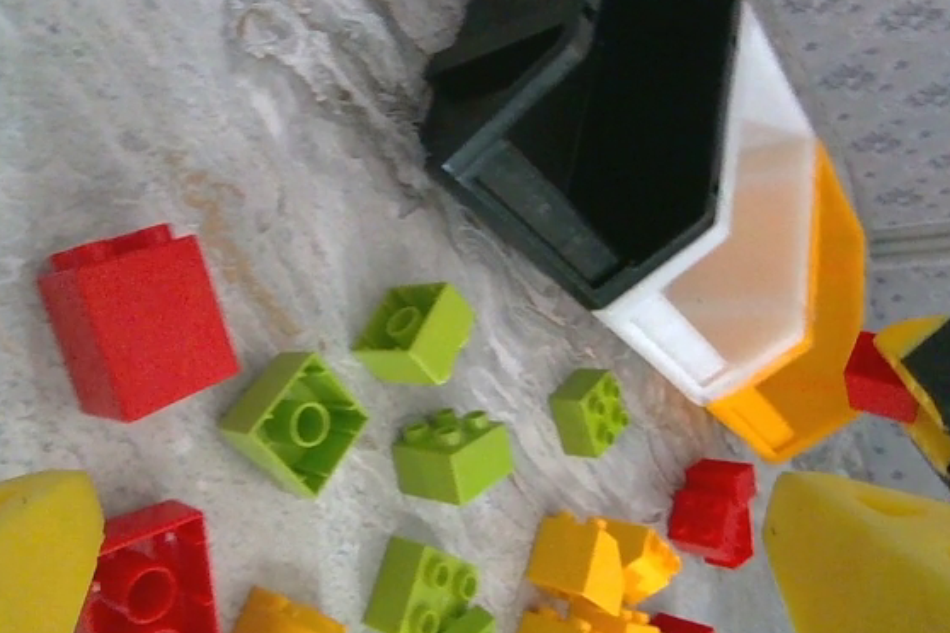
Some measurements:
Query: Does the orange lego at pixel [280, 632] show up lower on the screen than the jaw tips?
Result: Yep.
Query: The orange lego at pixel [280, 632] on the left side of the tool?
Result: Yep.
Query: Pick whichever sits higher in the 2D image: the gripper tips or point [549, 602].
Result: The gripper tips.
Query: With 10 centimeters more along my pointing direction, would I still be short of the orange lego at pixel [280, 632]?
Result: Nope.
